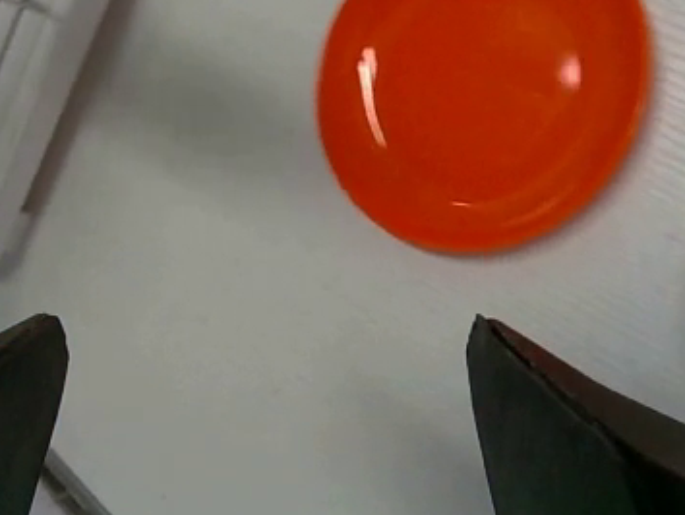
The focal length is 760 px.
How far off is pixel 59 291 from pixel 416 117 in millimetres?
265

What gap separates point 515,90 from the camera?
33.4 cm

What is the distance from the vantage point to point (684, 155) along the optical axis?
0.306 metres

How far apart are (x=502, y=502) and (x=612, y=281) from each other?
21.0cm

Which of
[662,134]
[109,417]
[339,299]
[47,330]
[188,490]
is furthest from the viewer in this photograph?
[109,417]

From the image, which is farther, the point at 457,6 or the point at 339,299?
the point at 339,299

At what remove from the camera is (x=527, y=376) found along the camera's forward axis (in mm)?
114

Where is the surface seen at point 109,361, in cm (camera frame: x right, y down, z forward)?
(-14.3, 6.3, 45.6)

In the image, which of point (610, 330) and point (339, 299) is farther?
point (339, 299)

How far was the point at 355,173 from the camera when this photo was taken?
14.34 inches

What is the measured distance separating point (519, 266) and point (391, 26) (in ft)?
0.420

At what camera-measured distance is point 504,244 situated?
1.074ft

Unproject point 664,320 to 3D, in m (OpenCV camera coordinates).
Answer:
(0.128, 0.025, 0.308)

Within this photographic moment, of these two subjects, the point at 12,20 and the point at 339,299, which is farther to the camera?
the point at 12,20

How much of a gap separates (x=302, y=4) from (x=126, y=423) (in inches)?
10.27

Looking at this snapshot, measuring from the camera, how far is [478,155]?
341 millimetres

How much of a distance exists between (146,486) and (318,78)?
255mm

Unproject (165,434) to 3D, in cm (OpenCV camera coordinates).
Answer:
(-10.2, 10.2, 43.3)

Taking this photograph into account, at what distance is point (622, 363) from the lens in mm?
315

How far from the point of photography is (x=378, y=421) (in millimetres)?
368

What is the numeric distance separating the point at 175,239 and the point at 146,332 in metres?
0.059

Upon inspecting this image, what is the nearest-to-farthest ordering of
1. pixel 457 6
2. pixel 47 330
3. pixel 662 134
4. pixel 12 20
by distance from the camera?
pixel 47 330 < pixel 662 134 < pixel 457 6 < pixel 12 20

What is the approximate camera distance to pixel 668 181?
1.011ft
